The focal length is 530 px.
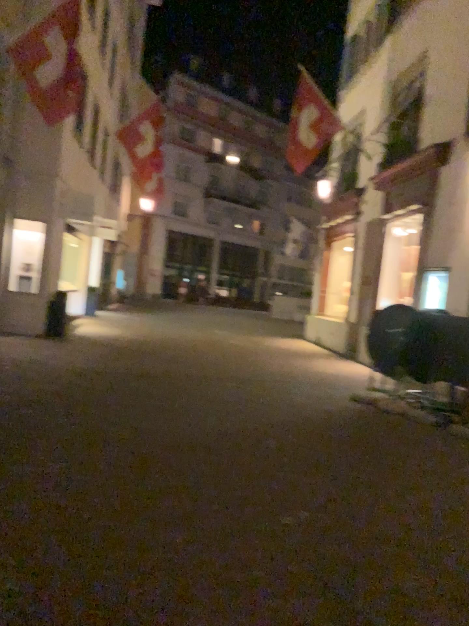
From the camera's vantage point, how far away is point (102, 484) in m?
3.70

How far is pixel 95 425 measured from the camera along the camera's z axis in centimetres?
495

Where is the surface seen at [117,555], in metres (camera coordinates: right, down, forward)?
(-0.62, 1.34, 2.82)

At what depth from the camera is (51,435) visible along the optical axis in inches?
182

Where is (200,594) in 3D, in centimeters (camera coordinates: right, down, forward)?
(-16, 139, 253)

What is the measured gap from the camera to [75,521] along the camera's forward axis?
3.17m

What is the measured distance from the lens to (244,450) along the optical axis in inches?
177

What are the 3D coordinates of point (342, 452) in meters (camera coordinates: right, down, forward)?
(0.94, 1.27, 4.55)

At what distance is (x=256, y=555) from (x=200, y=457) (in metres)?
1.46

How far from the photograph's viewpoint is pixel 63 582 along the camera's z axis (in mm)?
2564

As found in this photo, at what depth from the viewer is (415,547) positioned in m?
3.06

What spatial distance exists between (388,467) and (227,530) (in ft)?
5.74

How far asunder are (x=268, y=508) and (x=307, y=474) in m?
0.68

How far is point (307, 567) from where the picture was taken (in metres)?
2.81

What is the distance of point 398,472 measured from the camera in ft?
13.8
